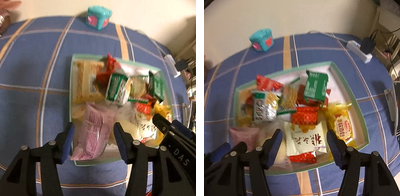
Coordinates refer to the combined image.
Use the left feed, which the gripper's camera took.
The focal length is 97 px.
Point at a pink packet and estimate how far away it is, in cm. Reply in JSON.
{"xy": [94, 133], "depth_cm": 13.2}
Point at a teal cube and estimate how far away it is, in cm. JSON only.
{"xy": [98, 19], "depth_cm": 25.6}
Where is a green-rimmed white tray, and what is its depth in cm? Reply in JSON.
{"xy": [72, 80], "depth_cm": 19.3}
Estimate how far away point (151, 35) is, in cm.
37.9
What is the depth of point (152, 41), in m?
0.382
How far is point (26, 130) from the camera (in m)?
0.163
